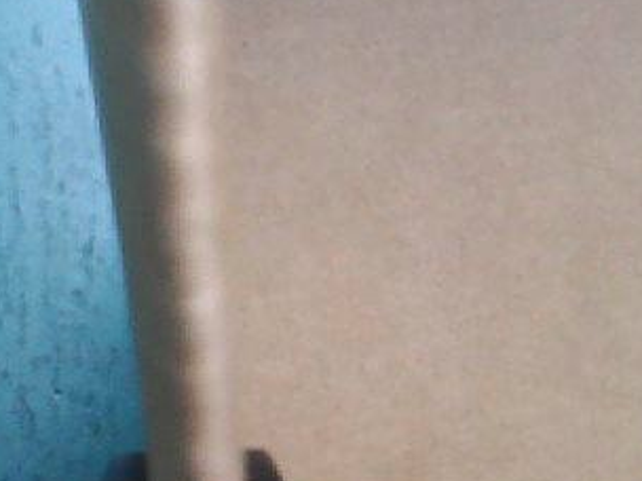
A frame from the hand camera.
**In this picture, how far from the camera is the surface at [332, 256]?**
About 17.4 cm from the camera.

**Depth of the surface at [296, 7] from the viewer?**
16.4 cm or so.

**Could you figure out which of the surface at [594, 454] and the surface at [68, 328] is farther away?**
The surface at [68, 328] is further.

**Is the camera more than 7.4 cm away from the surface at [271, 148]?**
Yes

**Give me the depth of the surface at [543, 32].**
That's 17.1 cm.

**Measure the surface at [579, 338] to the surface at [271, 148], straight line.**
About 6.2 cm, straight-line.

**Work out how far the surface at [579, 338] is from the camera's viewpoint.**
Approximately 18.4 cm.

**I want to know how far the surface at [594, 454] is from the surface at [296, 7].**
Just about 9.3 cm.

